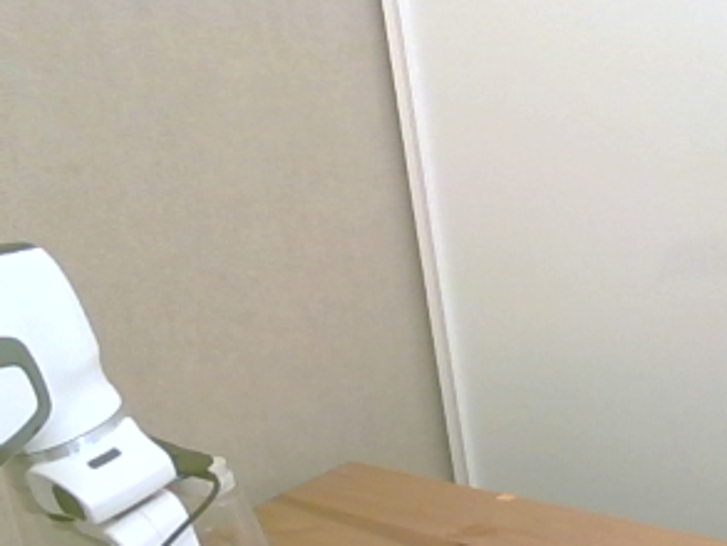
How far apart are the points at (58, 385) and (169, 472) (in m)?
0.090
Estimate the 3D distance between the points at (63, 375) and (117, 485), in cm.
8.1
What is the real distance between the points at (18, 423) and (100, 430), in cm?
7.3
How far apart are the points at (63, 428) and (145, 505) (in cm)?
7.4
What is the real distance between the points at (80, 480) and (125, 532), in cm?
4.5
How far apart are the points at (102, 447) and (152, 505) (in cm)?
5.4
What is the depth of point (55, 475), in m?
0.634
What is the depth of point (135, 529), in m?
0.626
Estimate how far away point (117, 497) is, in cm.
62.1
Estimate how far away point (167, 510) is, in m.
0.641
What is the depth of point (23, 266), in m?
0.618
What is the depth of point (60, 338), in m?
0.631
